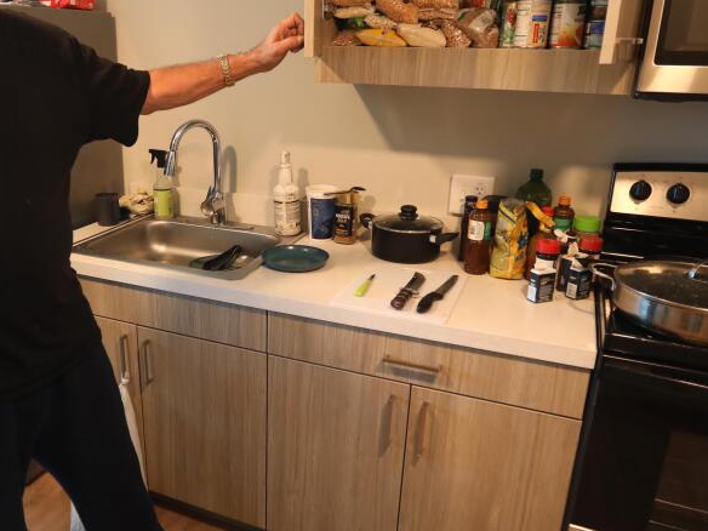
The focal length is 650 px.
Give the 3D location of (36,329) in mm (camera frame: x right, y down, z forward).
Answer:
(-598, 120, 1149)

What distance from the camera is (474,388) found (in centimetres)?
141

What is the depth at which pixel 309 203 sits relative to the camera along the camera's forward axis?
1873 millimetres

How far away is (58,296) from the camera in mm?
1184

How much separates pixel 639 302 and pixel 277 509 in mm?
1010

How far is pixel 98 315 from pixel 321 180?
0.76 metres

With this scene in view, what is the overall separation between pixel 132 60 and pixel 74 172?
17.3 inches

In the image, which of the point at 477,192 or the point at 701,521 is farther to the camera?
the point at 477,192

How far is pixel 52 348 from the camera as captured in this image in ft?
3.88

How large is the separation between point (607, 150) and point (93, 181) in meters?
1.47

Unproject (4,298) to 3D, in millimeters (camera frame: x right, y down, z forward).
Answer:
(-632, 60, 1091)

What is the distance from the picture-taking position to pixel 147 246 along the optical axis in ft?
6.70

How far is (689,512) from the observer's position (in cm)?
137

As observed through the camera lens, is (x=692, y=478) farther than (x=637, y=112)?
No

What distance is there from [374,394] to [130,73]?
87 centimetres

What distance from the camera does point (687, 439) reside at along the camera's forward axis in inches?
51.4

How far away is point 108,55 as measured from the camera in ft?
6.60

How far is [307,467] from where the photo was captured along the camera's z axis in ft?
5.35

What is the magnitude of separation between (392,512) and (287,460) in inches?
10.9

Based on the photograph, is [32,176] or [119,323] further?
[119,323]

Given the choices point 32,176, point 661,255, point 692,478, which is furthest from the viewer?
point 661,255

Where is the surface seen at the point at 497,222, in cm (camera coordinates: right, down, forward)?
(33, -10, 163)

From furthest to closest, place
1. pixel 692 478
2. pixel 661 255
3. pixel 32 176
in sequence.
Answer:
pixel 661 255 → pixel 692 478 → pixel 32 176
